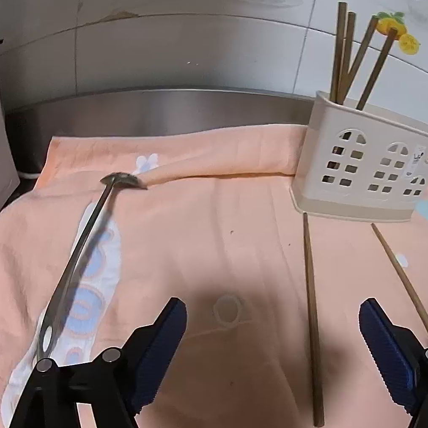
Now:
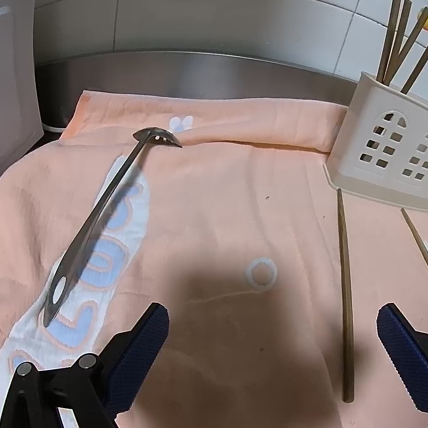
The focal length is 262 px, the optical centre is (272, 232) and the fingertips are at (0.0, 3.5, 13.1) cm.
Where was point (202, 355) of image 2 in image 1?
[176, 393]
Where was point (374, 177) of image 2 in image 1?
[339, 196]
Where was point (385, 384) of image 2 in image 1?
[356, 404]
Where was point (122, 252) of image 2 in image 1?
[99, 300]
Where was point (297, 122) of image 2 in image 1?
[259, 149]
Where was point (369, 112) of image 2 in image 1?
[326, 133]
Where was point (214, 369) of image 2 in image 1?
[188, 404]
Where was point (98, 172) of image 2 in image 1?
[71, 222]
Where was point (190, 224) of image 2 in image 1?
[159, 266]
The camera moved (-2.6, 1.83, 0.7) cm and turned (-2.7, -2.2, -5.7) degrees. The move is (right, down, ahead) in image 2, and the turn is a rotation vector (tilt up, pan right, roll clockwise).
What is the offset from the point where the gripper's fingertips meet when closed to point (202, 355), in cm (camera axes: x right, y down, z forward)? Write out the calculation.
In image 1: (176, 393)
Lens distortion: too large to triangulate
Estimated depth ≈ 14.8 cm
Right of the camera ≈ -4.5 cm
Down from the camera ≈ 7.8 cm
From the fingertips = (right, down, depth) - fingertips = (-4.5, 7.8, 14.8) - (0.0, 3.5, 13.1) = (-4.5, 4.3, 1.7) cm
Is that point where the fingertips would close? no
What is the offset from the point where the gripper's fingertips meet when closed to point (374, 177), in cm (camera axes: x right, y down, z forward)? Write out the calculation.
In image 1: (339, 196)
Lens distortion: too large to triangulate
Estimated depth ≈ 29.8 cm
Right of the camera ≈ 12.4 cm
Down from the camera ≈ -6.8 cm
From the fingertips = (right, down, depth) - fingertips = (12.4, -6.8, 29.8) - (0.0, 3.5, 13.1) = (12.4, -10.3, 16.7) cm
Is that point where the fingertips would close? no
